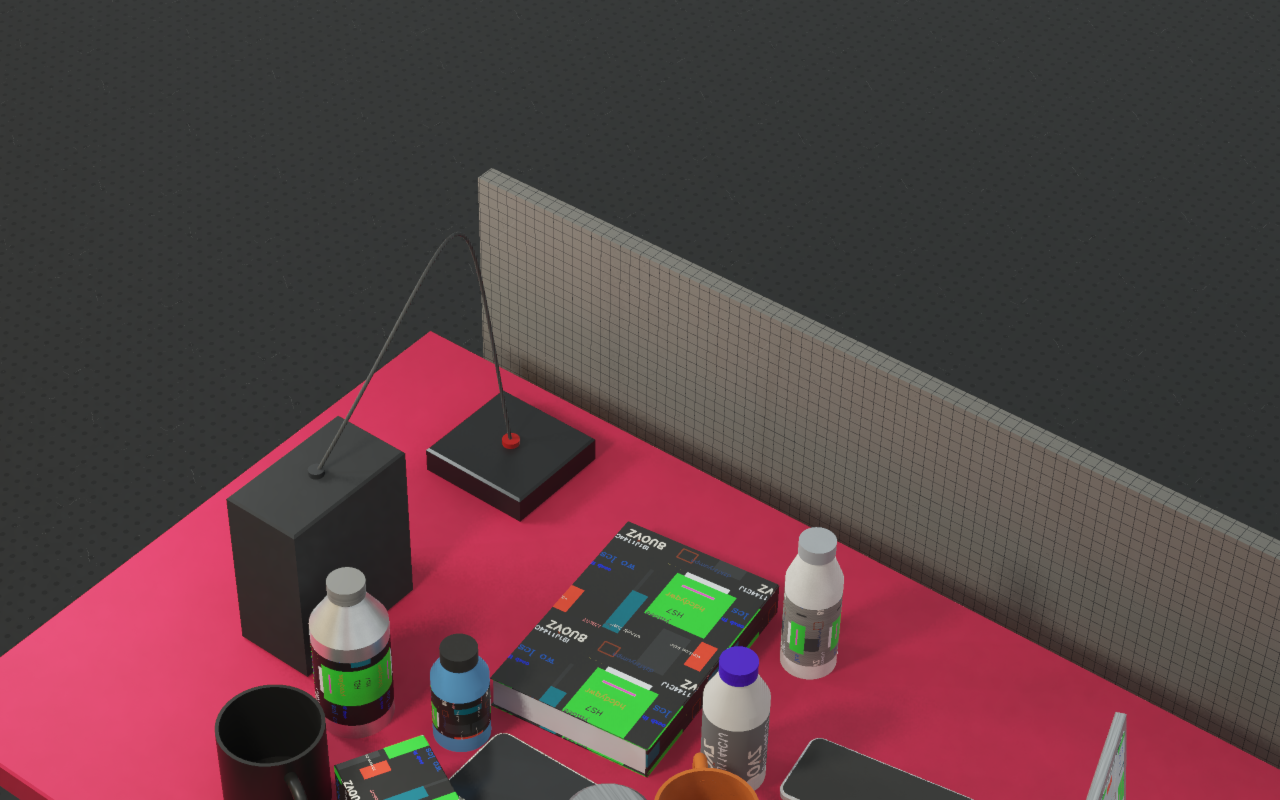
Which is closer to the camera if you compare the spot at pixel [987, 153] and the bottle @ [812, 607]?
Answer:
The bottle @ [812, 607]
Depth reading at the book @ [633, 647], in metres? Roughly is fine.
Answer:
2.1m
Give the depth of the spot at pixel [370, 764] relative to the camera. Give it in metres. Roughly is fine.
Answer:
2.0m
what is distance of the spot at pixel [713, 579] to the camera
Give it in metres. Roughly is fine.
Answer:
2.2m
